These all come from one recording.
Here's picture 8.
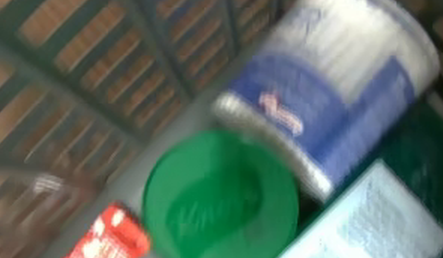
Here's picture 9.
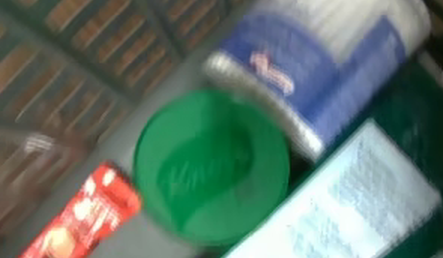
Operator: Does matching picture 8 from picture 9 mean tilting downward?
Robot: No.
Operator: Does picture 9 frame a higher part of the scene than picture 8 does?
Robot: No.
